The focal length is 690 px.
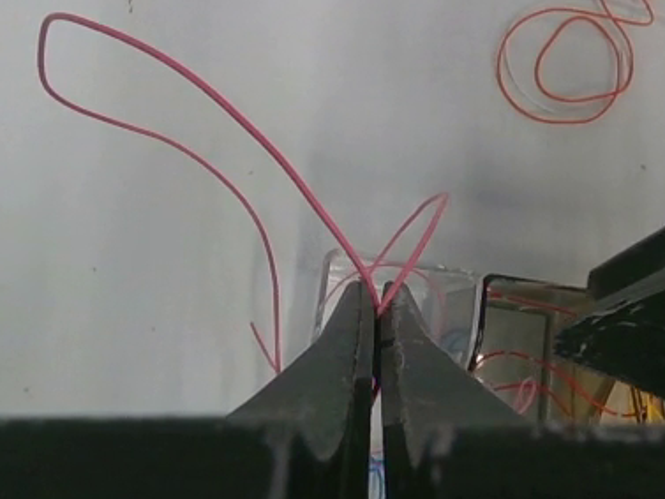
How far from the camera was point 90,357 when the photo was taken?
371 mm

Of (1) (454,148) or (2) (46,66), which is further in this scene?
(1) (454,148)

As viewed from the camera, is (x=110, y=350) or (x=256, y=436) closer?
(x=256, y=436)

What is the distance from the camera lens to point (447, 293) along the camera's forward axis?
38.1cm

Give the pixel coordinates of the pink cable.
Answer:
[141, 127]

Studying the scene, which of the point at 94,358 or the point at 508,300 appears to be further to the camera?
the point at 508,300

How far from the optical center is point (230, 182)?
0.39 meters

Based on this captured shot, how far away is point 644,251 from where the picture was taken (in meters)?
0.28

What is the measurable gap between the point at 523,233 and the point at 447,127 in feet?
0.27

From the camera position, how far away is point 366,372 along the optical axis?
9.6 centimetres

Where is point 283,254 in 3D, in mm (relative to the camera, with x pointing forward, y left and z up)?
(394, 27, -3)

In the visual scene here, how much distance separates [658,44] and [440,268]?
227 mm

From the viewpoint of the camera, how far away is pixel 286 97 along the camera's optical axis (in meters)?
0.40

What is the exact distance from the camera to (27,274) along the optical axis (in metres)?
0.37

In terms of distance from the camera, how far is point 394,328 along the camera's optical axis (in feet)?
0.37

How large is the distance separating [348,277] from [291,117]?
0.10 meters

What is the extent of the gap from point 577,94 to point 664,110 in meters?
0.07

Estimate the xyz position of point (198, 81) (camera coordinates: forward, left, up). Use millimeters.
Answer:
(392, 75, 95)
